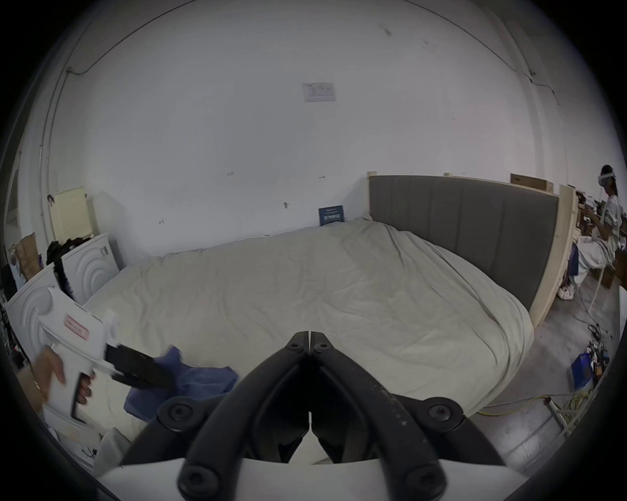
In the real scene, point (202, 191) and point (185, 144) are separated by 38 centimeters, point to point.
The actual distance between point (371, 250) and point (217, 323) is close to 61 centimeters.
The camera sees point (462, 252) at a depth of 49 centimeters.
